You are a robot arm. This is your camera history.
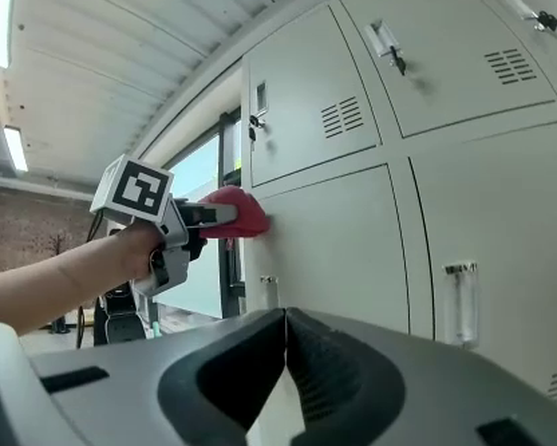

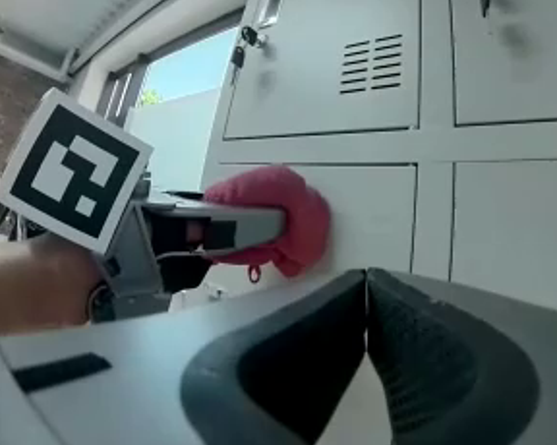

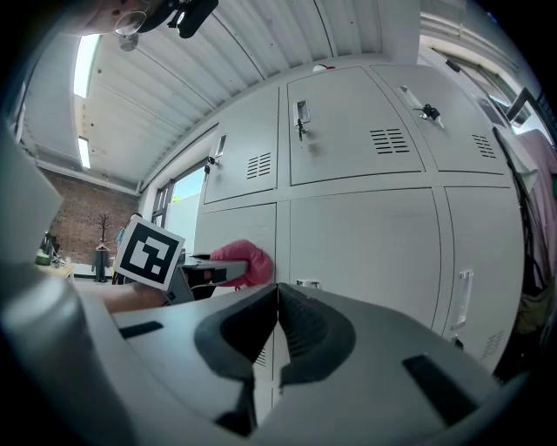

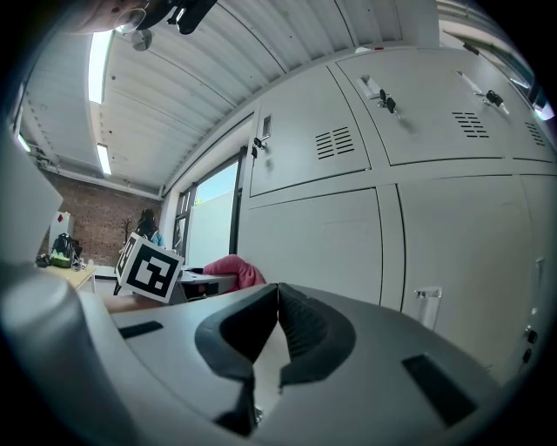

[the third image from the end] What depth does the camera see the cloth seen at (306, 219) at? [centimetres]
approx. 25.8 centimeters
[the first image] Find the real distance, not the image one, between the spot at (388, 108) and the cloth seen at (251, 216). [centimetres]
approx. 28.2 centimeters
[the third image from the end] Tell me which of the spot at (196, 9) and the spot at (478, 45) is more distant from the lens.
the spot at (196, 9)
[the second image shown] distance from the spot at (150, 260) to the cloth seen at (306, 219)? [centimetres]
approx. 13.0 centimeters
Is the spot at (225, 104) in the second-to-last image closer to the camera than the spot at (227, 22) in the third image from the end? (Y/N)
Y
